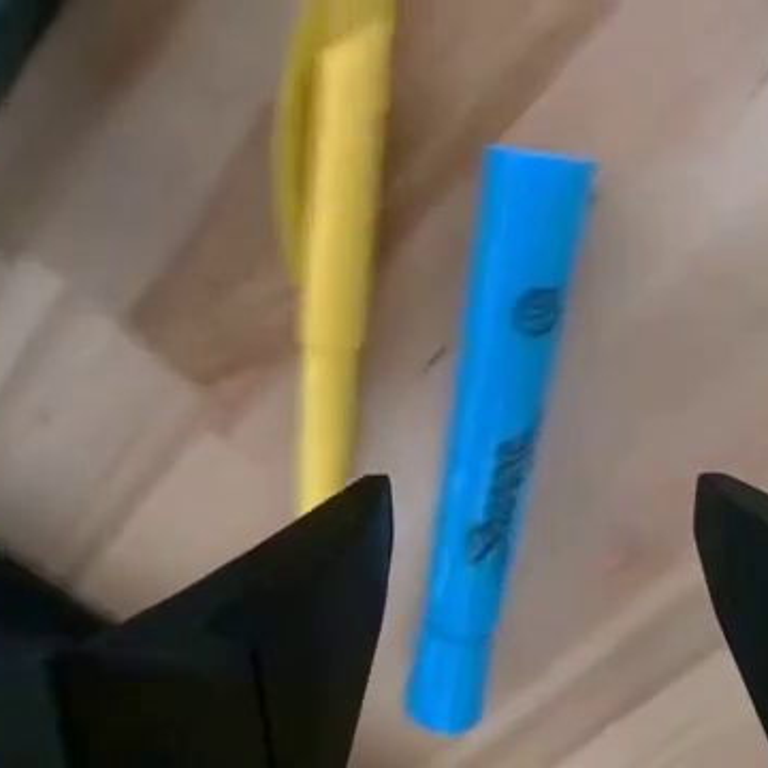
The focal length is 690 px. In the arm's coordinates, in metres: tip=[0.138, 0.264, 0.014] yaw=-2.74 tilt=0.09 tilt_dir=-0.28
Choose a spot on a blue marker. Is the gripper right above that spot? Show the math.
Blue marker: at (500, 427)
Spot straight below the gripper: (549, 440)
Error right in the picture ≈ -0.009 m
Error up in the picture ≈ 0.008 m
Picture right, in the arm's axes = (cos(yaw), sin(yaw)) = (cos(-2.74), sin(-2.74)) = (-0.920, -0.391)
Picture up, in the arm's axes = (-sin(yaw), cos(yaw)) = (0.391, -0.920)
Move = error right · picture right + error up · picture up = -0.009 · (-0.920, -0.391) + 0.008 · (0.391, -0.920) = (0.011, -0.004) m
Target = tip + move = (0.138, 0.264) + (0.011, -0.004) = (0.149, 0.260) m
Distance to move = √(0.011² + (-0.004)²) = 0.012 m
Lined up (within 0.02 m)? 0.012 < 0.02, so yes
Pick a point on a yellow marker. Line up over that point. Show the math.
Yellow marker: at (333, 299)
Spot straight below the gripper: (549, 440)
Error right in the picture ≈ -0.038 m
Error up in the picture ≈ 0.030 m
Picture right, in the arm's axes = (cos(yaw), sin(yaw)) = (cos(-2.74), sin(-2.74)) = (-0.920, -0.391)
Picture up, in the arm's axes = (-sin(yaw), cos(yaw)) = (0.391, -0.920)
Move = error right · picture right + error up · picture up = -0.038 · (-0.920, -0.391) + 0.030 · (0.391, -0.920) = (0.047, -0.013) m
Target = tip + move = (0.138, 0.264) + (0.047, -0.013) = (0.185, 0.251) m
Distance to move = √(0.047² + (-0.013)²) = 0.049 m
Lined up already (within 0.02 m)? 0.049 ≥ 0.02, so no
